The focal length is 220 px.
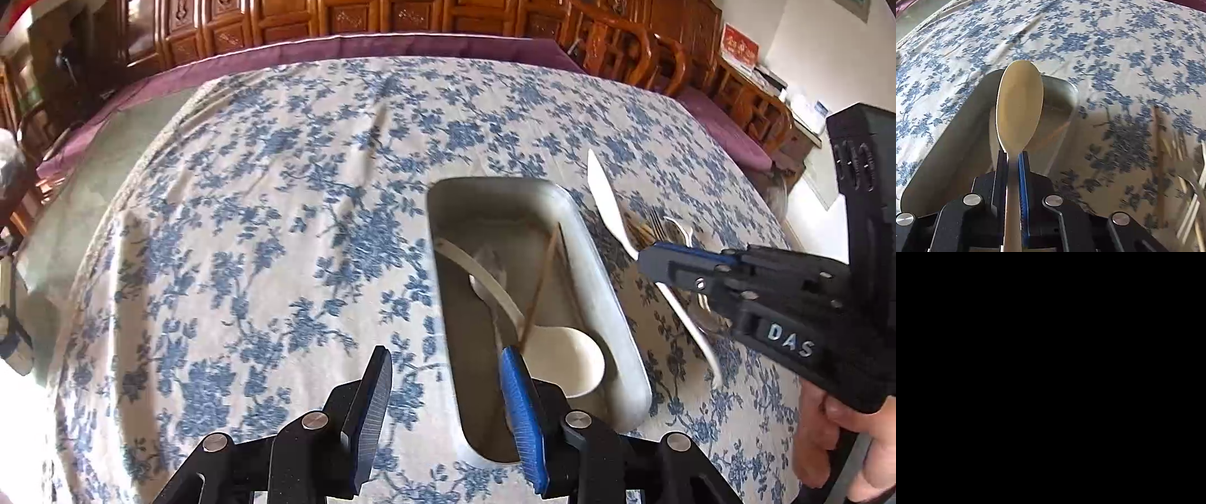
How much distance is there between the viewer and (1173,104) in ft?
0.889

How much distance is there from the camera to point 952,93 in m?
0.320

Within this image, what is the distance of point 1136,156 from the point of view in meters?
0.236

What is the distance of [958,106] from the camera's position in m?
0.306

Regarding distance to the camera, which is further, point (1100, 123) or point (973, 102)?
point (1100, 123)

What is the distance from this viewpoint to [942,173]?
0.722 feet

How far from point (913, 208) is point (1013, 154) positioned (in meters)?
0.144

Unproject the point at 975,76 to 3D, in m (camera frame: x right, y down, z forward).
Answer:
(-0.124, -0.083, 0.337)

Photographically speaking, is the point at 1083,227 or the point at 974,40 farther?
the point at 974,40

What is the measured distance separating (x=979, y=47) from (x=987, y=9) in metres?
0.194

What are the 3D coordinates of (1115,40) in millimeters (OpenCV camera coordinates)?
(123, -151, 361)

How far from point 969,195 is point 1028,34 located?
379 mm

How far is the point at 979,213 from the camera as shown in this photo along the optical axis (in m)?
0.077

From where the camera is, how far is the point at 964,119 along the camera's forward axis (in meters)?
0.238

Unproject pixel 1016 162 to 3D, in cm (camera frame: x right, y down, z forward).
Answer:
(-1.9, 2.1, 12.4)

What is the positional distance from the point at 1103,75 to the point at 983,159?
20.8 centimetres

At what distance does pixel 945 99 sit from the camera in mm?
312

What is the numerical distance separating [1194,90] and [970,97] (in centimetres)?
32.5

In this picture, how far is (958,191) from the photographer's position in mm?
227

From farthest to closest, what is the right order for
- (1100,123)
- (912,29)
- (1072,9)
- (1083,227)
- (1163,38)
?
(912,29)
(1072,9)
(1163,38)
(1100,123)
(1083,227)

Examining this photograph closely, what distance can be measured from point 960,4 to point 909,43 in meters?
0.216

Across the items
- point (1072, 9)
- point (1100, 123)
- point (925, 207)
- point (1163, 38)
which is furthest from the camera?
point (1072, 9)
